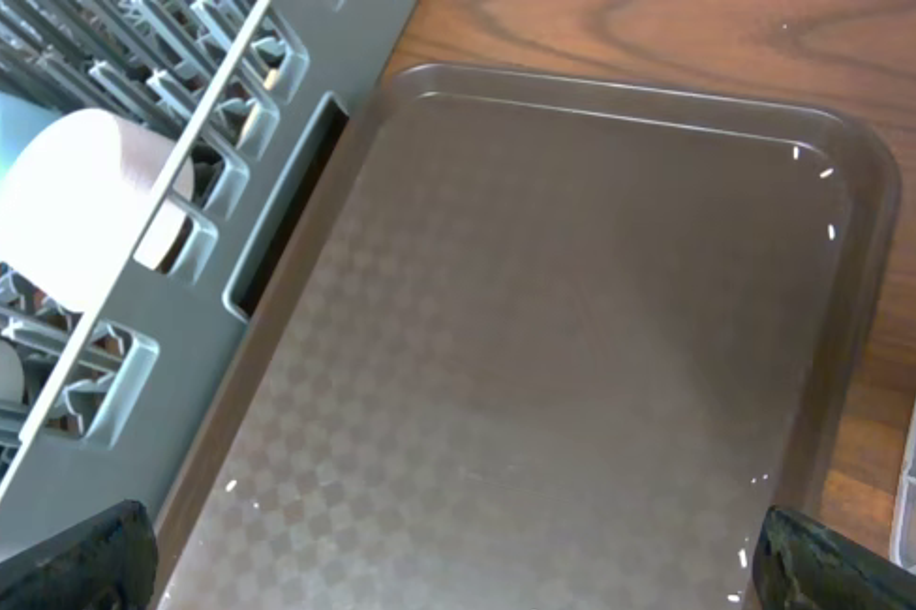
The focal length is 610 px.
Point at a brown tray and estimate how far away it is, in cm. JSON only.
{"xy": [541, 368], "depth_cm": 31.1}
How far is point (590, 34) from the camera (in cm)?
37.1
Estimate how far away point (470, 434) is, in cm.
31.3
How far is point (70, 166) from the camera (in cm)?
32.2
